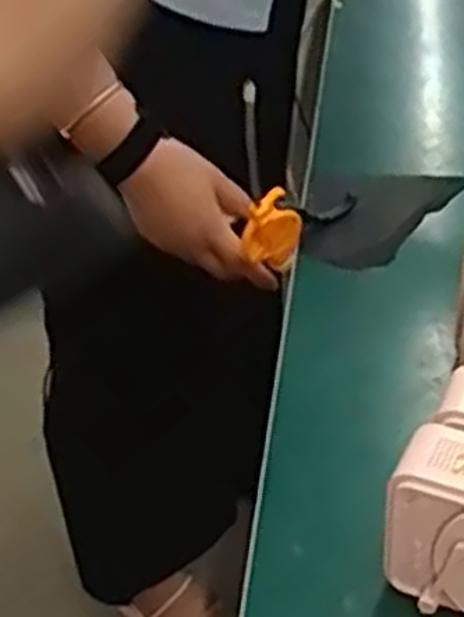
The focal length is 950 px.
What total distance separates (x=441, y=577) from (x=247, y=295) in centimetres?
64.0

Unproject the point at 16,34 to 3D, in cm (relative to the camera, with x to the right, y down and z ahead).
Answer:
(-6.4, -8.1, 31.9)

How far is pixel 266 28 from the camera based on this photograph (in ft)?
3.066

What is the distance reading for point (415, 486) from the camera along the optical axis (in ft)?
1.526

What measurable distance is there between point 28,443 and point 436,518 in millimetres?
1133

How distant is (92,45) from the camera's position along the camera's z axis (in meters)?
0.336

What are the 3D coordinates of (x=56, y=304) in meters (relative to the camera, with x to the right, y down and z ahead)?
(-0.192, -0.001, 1.112)

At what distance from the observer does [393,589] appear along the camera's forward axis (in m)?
0.515

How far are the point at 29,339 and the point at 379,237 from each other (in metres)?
0.775

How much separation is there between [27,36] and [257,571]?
33.4 cm

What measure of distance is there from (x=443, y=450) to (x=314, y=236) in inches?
14.85

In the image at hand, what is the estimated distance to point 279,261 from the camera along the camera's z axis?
0.816 metres

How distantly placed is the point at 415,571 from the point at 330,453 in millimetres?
148

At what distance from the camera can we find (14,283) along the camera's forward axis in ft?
1.191

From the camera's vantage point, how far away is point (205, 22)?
867mm

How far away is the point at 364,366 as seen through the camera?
0.704 meters

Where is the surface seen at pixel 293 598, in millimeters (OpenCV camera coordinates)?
(34, 166, 531)

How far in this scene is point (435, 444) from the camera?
478mm
